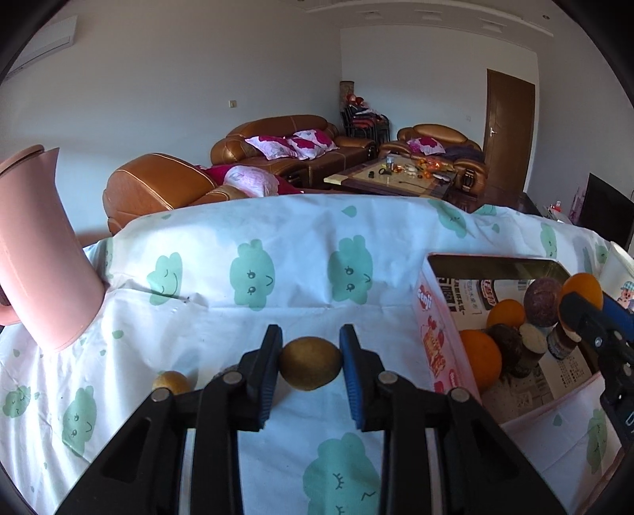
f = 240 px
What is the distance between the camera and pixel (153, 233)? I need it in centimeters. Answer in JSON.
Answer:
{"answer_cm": 22.7}
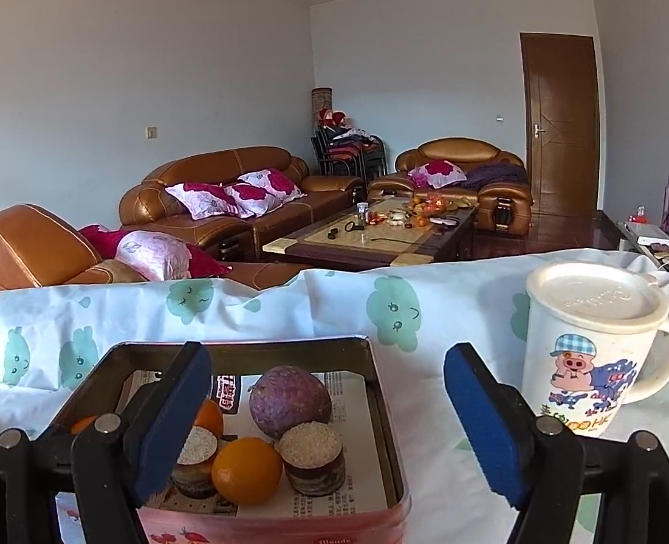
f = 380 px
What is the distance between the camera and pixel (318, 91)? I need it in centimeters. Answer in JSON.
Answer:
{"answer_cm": 439.5}
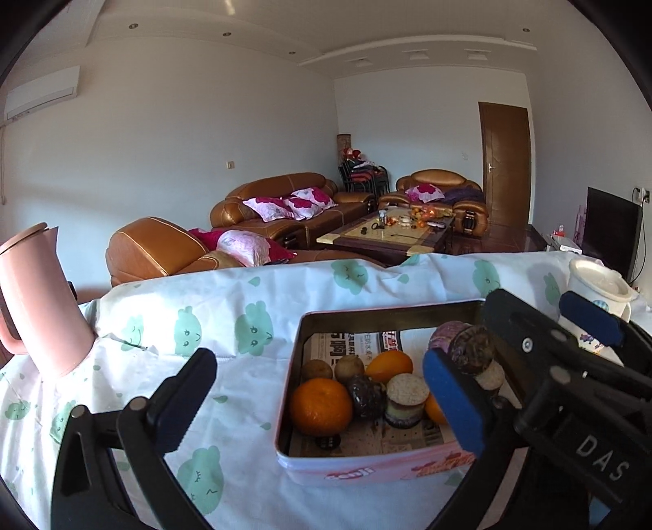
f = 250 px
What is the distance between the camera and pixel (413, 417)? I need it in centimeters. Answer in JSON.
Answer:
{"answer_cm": 15.3}
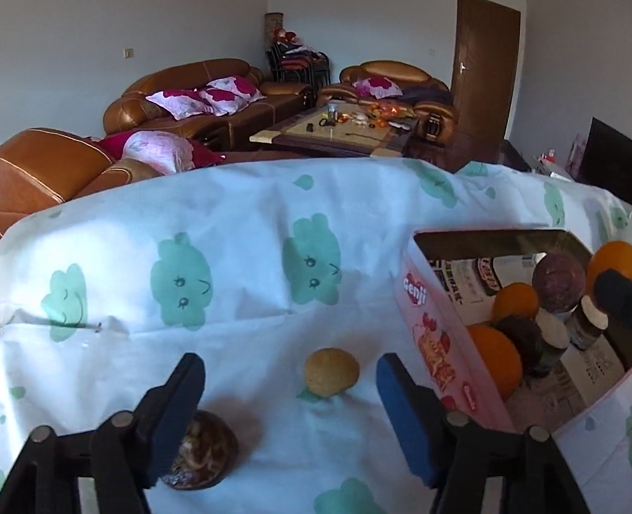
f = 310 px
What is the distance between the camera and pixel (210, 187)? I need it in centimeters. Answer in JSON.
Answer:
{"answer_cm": 20.6}
